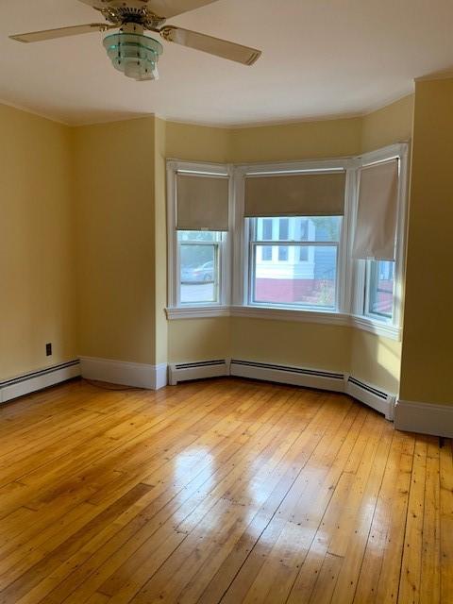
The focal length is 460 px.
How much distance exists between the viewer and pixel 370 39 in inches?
103

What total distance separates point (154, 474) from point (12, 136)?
3.09m

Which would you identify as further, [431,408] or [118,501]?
[431,408]

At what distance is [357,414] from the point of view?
384 cm

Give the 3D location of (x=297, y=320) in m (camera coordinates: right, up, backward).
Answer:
(0.71, -0.18, -4.54)

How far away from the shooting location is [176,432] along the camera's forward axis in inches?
134

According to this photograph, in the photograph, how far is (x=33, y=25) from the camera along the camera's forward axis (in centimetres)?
252

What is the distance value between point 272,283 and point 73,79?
254 cm

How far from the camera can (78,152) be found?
4547mm

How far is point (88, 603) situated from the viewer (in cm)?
177

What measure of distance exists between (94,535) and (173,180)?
3.17 m

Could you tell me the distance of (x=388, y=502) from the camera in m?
2.52

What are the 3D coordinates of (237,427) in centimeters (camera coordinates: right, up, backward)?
(8, -97, -354)

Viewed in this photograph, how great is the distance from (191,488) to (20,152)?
3223 mm

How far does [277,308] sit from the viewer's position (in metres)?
4.62

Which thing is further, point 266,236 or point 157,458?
point 266,236

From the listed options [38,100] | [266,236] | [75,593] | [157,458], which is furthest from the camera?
[266,236]

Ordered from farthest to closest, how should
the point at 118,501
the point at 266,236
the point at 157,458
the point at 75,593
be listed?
1. the point at 266,236
2. the point at 157,458
3. the point at 118,501
4. the point at 75,593

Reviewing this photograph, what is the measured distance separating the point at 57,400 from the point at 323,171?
3.23 metres

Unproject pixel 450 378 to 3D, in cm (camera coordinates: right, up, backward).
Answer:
(164, -56, -333)

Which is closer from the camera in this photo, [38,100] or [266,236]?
[38,100]

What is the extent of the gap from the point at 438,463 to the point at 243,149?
327 centimetres

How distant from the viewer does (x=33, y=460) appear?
2.95m
